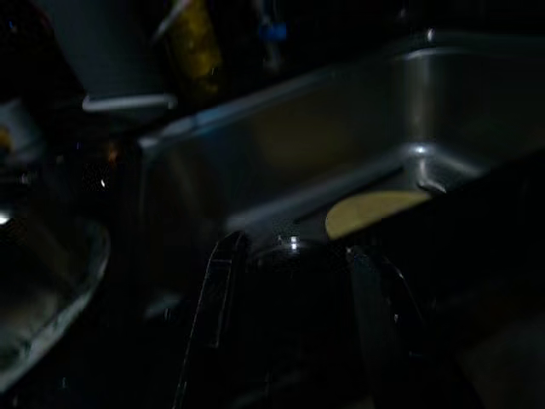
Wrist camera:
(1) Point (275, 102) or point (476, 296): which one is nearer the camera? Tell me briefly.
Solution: Point (476, 296), by the look of it.
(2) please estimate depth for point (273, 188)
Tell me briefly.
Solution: Its depth is about 57.9 centimetres.
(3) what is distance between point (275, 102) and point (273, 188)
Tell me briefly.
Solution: It comes to 14.1 centimetres.
